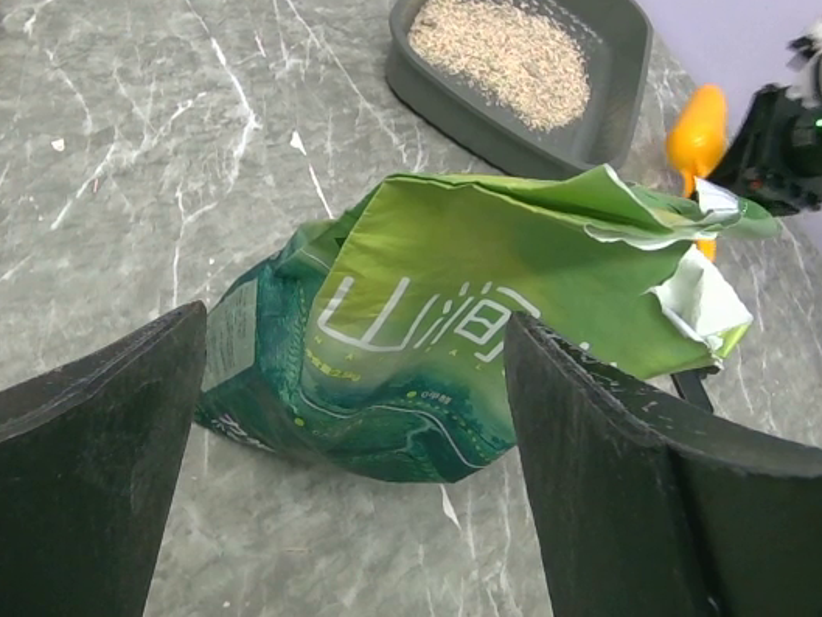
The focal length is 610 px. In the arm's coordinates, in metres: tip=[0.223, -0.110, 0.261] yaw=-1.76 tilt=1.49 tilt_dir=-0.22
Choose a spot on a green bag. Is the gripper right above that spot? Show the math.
Green bag: at (355, 345)
Going straight down, the gripper lands at: (205, 509)
Gap right in the image ≈ 0.027 m
Gap up in the image ≈ 0.033 m
Image right, in the arm's axes = (cos(yaw), sin(yaw)) = (cos(-1.76), sin(-1.76)) = (-0.188, -0.982)
Image up, in the arm's axes = (-sin(yaw), cos(yaw)) = (0.982, -0.188)
Move = gap right × image right + gap up × image up = 0.027 × (-0.188, -0.982) + 0.033 × (0.982, -0.188) = (0.027, -0.033) m
New position = tip + move = (0.223, -0.110) + (0.027, -0.033) = (0.250, -0.143) m
Length of the move = √(0.027² + (-0.033)²) = 0.043 m
Lined up (within 0.02 m)? 0.043 ≥ 0.02, so no
